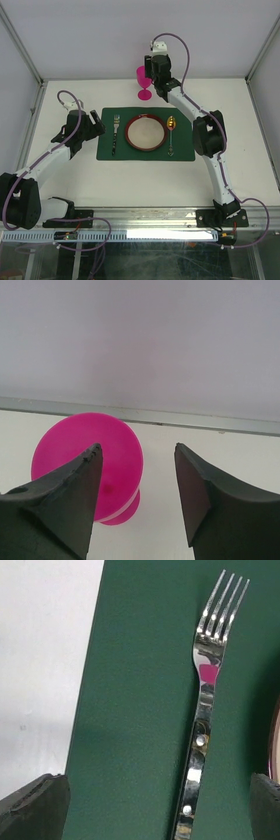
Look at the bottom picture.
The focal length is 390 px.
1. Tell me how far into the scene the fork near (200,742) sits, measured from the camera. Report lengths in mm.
253 mm
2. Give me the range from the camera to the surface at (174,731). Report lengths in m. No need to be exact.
0.26 m
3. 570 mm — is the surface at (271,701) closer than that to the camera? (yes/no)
yes
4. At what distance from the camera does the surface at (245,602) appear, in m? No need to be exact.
0.29 m
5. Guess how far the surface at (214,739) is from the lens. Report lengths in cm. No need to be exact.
27 cm
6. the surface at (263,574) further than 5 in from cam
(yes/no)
yes
